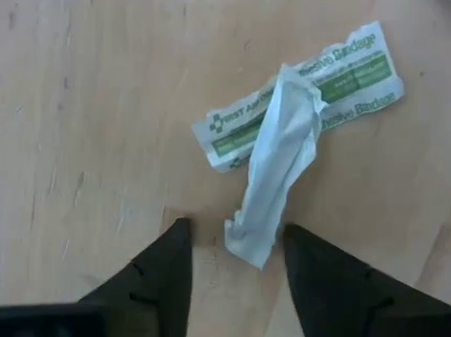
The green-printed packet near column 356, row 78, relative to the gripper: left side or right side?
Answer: Right
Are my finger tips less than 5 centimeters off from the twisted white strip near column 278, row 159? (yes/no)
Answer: Yes
